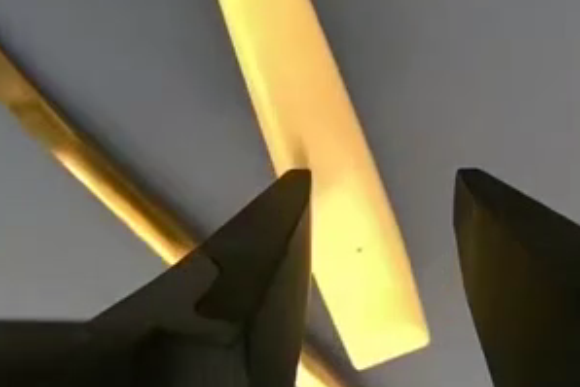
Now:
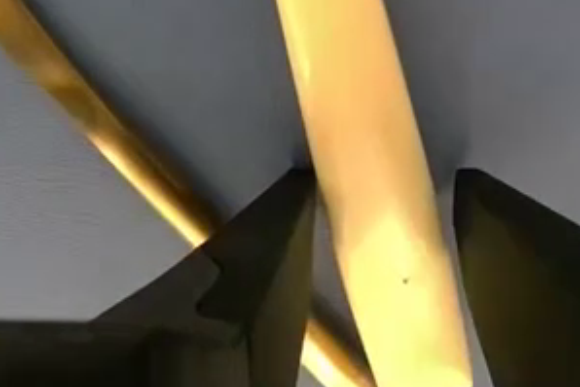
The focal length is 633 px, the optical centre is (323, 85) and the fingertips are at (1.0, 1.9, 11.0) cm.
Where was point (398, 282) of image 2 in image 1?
[352, 251]
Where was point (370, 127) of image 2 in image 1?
[319, 120]
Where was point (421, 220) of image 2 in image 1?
[369, 197]
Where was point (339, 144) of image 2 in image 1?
[294, 140]
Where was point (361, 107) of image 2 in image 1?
[309, 103]
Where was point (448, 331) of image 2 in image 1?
[405, 294]
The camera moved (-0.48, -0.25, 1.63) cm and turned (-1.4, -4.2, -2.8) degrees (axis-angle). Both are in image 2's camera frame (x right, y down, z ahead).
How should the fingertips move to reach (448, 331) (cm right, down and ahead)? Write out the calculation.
Same point in image 1: (405, 294)
Lens distortion: small
Corrected for the turn = (405, 294) rotated by (1.4, 4.2, 2.8) degrees = (442, 284)
Shift in y = 284 - 331 = -47 px
Pixels from centre = 284 - 85 = 199 px
Depth = (focal length · move down - pixels from centre · move ahead) / shift = (633 · (-0.25) - 199 · 1.63) / (-47) = (-158.25 - 324.37) / (-47) = -482.62 / (-47) = 10.3 cm
Right of the camera = (x - centre x) · depth / focal length = (448 - 323) · 10.3 / 633 = 2.0 cm
Down from the camera = (y - centre y) · depth / focal length = (331 - 85) · 10.3 / 633 = 4.0 cm
Offset = (right, down, depth) - fingertips = (2.0, 4.0, 10.3) - (1.0, 1.9, 11.0) = (1.0, 2.1, -0.7) cm
If I closed now, would that point be between the fingertips? maybe
